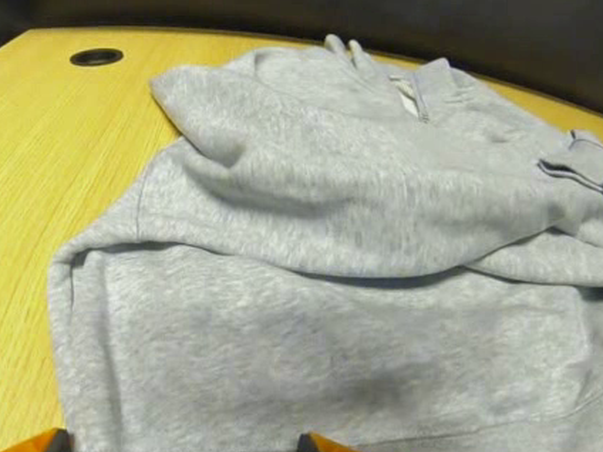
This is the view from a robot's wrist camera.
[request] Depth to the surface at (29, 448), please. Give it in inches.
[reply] roughly 4.1 inches
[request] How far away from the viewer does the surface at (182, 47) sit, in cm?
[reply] roughly 44.5 centimeters
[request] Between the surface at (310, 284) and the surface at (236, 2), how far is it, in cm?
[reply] roughly 43.0 centimeters
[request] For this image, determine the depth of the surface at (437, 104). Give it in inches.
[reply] roughly 15.3 inches
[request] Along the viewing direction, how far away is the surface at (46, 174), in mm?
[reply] roughly 242 millimeters
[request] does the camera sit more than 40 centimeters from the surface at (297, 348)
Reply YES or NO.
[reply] NO
